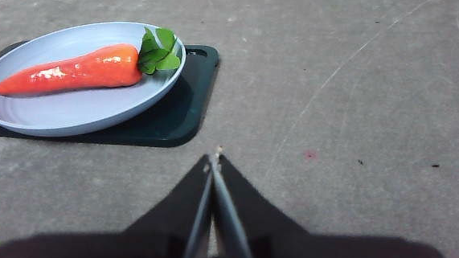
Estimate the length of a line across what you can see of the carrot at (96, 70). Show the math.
True span ≈ 14.6 cm
Edges: (28, 93), (173, 45)
Span in the image = √((173 - 28)² + (93 - 45)²) = 153 px
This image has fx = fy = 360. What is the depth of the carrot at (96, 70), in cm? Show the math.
Distance from the camera = focal length · true span / span in the image = 360 · 14.6 / 153 = 34.4 cm
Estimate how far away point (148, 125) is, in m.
0.31
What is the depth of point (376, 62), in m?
0.38
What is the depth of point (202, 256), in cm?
10.3
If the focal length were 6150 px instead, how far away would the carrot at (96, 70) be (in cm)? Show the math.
Distance from the camera = focal length · true span / span in the image = 6150 · 14.6 / 153 = 586.9 cm
